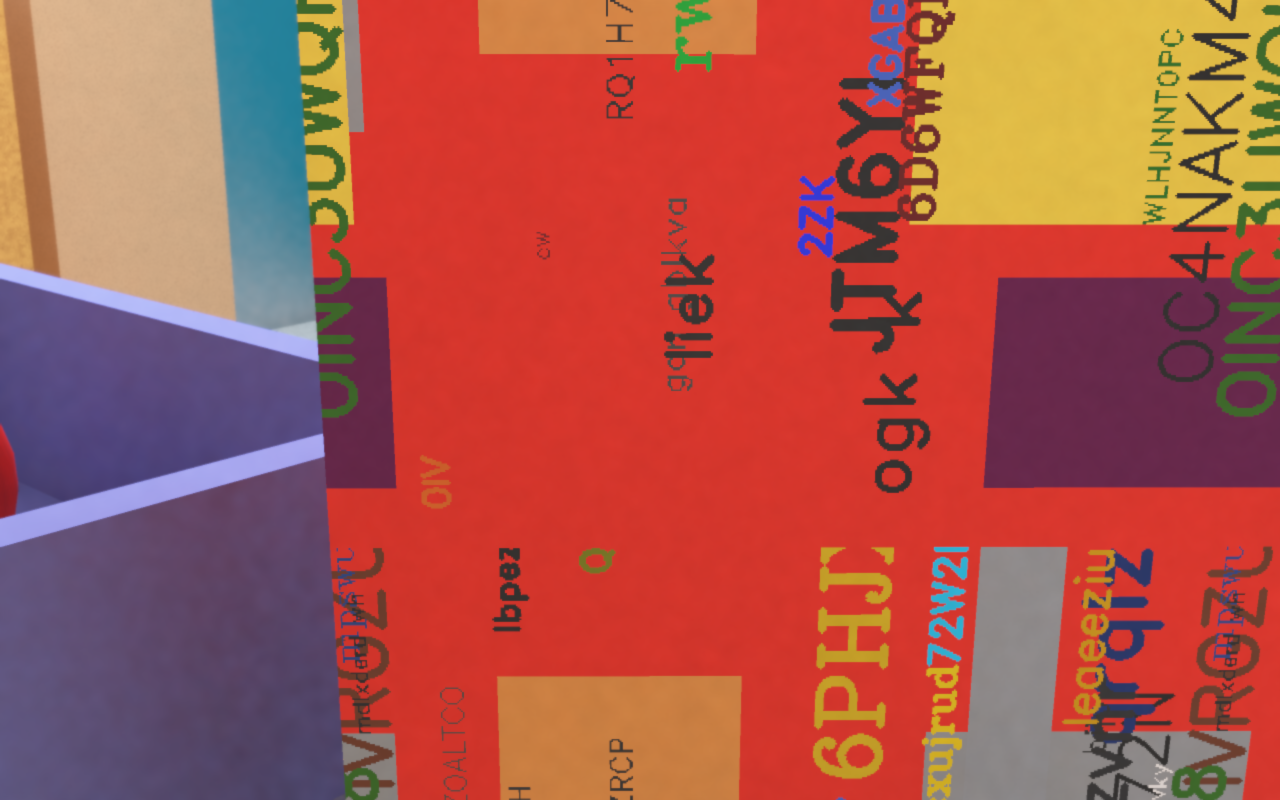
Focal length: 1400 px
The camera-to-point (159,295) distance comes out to 123.4 inches.
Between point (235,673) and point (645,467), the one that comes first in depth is point (645,467).
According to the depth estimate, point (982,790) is 8.7 inches from the camera.
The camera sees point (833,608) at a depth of 8.3 inches.
